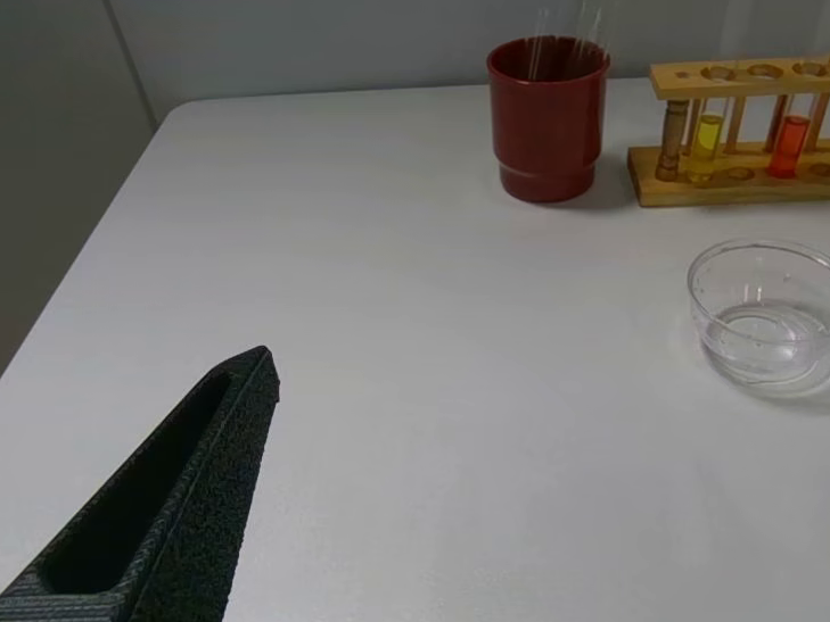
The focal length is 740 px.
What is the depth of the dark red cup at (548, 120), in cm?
50.2
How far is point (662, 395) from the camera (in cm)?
38.5
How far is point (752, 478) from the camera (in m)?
0.345
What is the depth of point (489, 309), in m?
0.437
